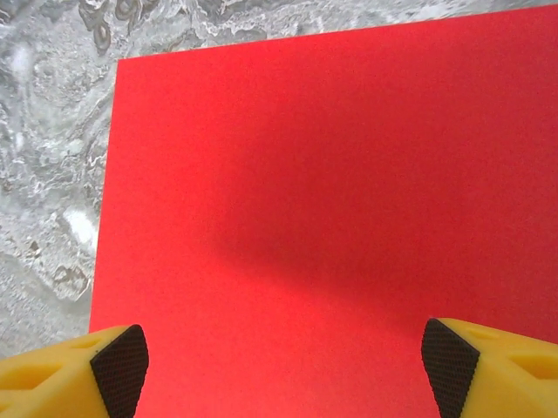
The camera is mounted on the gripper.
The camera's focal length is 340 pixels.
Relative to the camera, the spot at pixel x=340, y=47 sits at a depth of 0.14 meters.
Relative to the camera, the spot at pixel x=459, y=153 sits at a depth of 0.12 meters.
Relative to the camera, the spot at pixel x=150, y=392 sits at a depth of 0.14 meters.
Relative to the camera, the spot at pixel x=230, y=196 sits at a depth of 0.14 meters.
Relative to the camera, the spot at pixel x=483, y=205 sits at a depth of 0.12 meters.
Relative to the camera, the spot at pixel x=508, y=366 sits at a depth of 0.07 meters.
